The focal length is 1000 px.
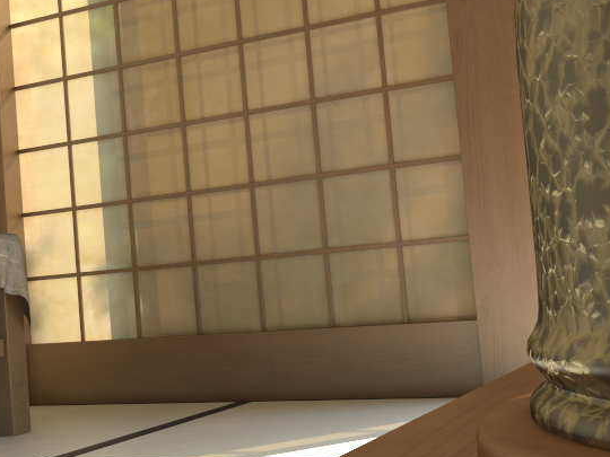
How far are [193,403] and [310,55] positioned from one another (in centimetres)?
123

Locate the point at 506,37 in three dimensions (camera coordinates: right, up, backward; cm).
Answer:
(59, 56, -297)

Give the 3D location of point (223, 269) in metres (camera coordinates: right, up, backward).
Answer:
(-0.29, -0.14, -3.48)

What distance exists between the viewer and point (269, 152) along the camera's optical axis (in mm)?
3404

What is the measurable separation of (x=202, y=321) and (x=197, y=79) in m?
0.85

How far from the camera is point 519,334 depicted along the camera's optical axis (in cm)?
295

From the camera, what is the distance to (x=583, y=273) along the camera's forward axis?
20 centimetres

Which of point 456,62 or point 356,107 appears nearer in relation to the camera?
point 456,62

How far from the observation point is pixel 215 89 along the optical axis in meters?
3.50

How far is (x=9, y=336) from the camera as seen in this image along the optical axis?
2.91 metres

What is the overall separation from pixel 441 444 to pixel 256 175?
3.15m

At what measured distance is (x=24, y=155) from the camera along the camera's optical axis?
3.86 meters

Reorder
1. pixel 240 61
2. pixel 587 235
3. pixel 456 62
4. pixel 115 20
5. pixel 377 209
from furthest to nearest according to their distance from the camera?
pixel 115 20 → pixel 240 61 → pixel 377 209 → pixel 456 62 → pixel 587 235

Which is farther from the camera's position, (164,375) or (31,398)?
(31,398)

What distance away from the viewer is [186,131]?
11.6ft

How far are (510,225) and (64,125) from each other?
176 cm

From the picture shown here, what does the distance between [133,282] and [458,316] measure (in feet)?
3.97

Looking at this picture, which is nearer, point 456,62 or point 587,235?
point 587,235

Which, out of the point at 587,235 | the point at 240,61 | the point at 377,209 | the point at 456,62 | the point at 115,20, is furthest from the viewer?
the point at 115,20

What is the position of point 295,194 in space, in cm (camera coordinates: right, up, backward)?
(-3, 11, -336)

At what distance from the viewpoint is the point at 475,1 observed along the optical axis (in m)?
3.01

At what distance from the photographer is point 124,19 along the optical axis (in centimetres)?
366

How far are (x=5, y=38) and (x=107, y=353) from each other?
1.31 meters
